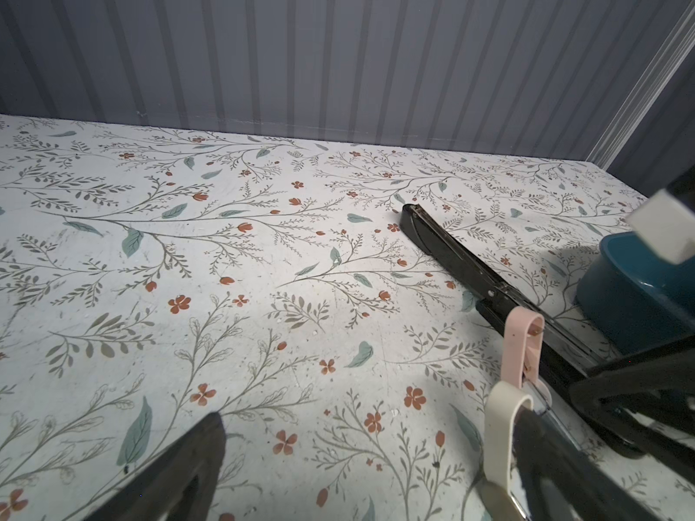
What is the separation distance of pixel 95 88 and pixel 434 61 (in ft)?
1.755

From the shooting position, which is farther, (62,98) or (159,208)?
(62,98)

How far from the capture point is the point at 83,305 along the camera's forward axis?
0.775 ft

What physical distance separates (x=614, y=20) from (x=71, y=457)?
0.912 meters

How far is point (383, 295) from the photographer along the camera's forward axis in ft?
0.927

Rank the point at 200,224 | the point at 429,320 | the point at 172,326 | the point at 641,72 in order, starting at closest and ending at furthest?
1. the point at 172,326
2. the point at 429,320
3. the point at 200,224
4. the point at 641,72

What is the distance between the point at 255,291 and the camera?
0.266 meters

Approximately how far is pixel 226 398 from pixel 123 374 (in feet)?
0.226

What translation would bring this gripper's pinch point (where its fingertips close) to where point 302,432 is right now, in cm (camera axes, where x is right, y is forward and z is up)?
(-3.4, 9.6, -5.2)

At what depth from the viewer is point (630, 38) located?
0.543m

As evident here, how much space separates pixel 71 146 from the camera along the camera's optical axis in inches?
15.37

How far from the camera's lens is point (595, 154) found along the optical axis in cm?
70.7

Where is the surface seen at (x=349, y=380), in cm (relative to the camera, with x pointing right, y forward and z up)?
(0.2, 21.8, -8.3)

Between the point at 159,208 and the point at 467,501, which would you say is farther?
the point at 159,208

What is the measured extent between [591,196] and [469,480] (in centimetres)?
57.8

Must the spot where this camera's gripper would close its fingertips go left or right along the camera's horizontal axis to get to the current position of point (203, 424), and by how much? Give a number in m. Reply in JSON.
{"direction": "left", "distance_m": 0.048}

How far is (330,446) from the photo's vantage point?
186mm

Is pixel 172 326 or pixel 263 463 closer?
pixel 263 463

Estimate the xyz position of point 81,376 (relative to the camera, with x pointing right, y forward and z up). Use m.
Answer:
(-0.169, 0.201, -0.070)

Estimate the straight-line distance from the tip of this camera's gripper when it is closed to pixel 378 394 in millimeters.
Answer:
127

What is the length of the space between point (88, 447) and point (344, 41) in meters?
0.539

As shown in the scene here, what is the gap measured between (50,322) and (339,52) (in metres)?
0.483

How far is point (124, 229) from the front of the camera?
30.0cm

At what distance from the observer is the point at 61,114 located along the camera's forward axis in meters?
0.473

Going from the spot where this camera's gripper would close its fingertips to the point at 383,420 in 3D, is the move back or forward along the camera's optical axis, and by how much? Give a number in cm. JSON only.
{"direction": "forward", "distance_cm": 10.7}

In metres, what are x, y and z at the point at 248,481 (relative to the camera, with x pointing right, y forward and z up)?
(-0.055, 0.170, -0.117)

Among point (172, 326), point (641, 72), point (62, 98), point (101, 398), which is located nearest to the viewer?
point (101, 398)
